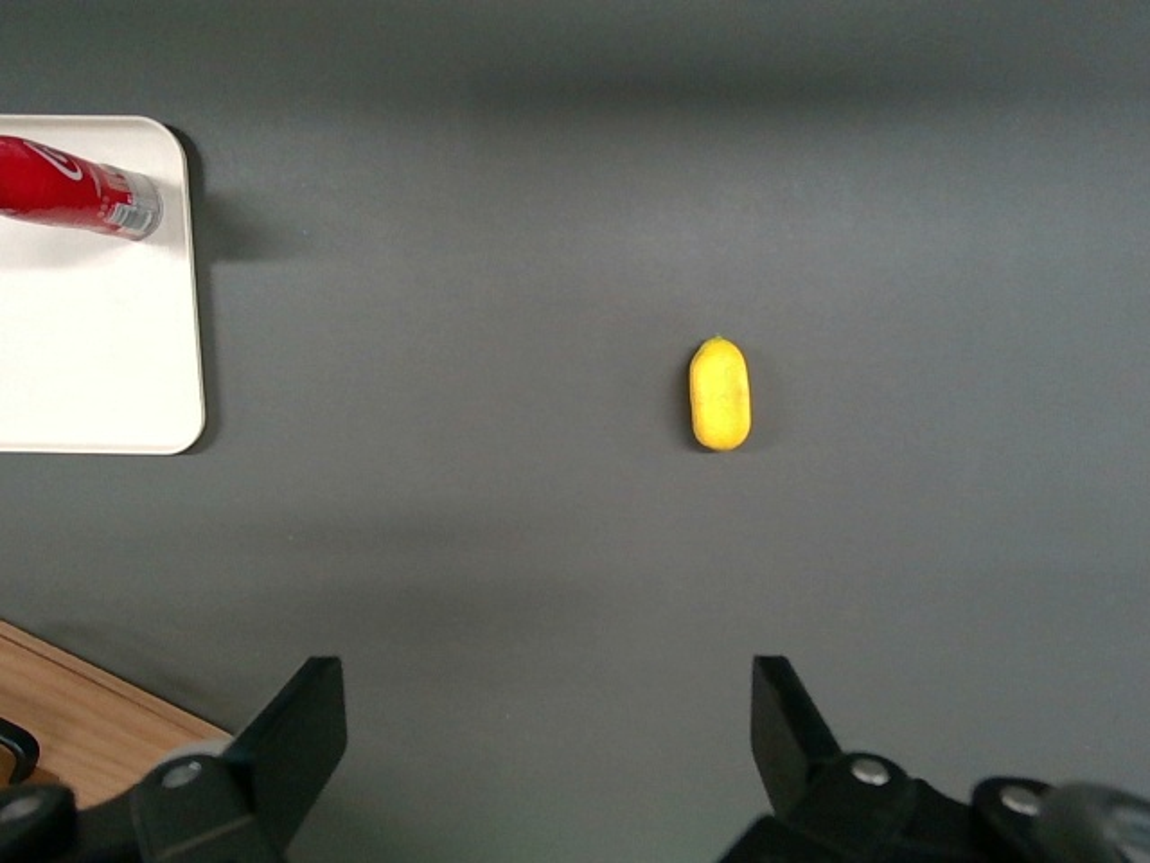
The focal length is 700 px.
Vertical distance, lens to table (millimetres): 557
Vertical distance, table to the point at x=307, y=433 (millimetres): 0
